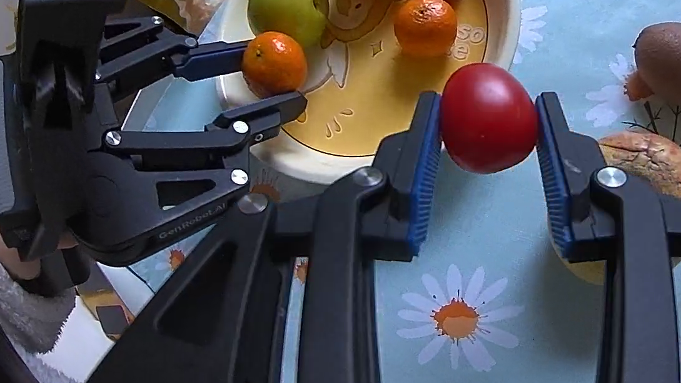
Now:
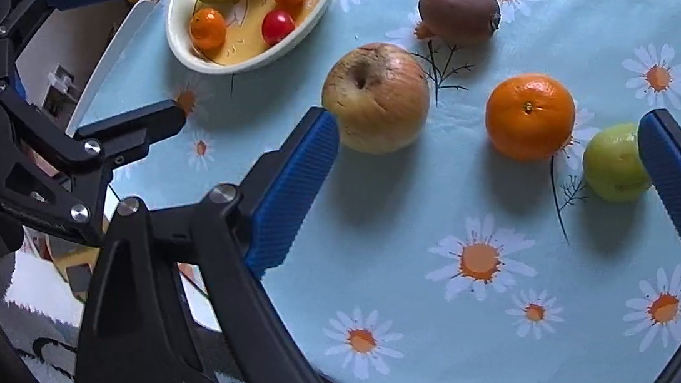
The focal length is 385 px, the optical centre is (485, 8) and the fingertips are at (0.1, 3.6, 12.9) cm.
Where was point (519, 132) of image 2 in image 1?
out of view
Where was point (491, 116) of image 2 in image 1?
out of view
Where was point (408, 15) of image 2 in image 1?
[609, 66]
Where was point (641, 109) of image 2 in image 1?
out of view
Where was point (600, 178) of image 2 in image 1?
out of view
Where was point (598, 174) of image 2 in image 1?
out of view
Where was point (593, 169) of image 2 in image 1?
out of view
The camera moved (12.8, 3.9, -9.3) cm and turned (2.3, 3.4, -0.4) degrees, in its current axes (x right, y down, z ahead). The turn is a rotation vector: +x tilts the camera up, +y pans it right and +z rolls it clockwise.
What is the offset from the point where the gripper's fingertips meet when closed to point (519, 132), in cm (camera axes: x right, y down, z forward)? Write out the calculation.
In image 1: out of view, so can't triangulate
Estimated depth ≈ 22.4 cm
Right of the camera ≈ 2.1 cm
Down from the camera ≈ 7.5 cm
Offset = (right, down, depth) - fingertips = (2.1, 7.5, 22.4) - (0.1, 3.6, 12.9) = (2.0, 3.9, 9.5) cm
Between the fingers? no
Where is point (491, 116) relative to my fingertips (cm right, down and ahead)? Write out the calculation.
In image 1: out of view, so can't triangulate
Estimated depth ≈ 23.8 cm
Right of the camera = (x - centre x) · depth / focal length = (491 - 485) · 23.8 / 385 = 0.4 cm
Down from the camera = (y - centre y) · depth / focal length = (116 - 8) · 23.8 / 385 = 6.7 cm
Offset = (right, down, depth) - fingertips = (0.4, 6.7, 23.8) - (0.1, 3.6, 12.9) = (0.3, 3.1, 10.9) cm
Between the fingers? no
